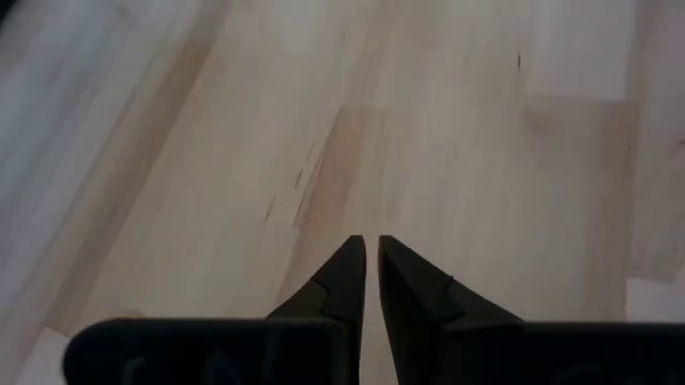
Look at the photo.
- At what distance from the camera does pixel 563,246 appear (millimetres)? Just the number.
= 148
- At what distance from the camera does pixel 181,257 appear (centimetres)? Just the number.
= 19.5
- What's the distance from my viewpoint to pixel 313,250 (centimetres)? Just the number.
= 17.6
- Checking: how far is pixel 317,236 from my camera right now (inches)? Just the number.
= 7.0
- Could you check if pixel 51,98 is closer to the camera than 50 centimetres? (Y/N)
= Y
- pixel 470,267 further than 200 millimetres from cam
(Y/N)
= N
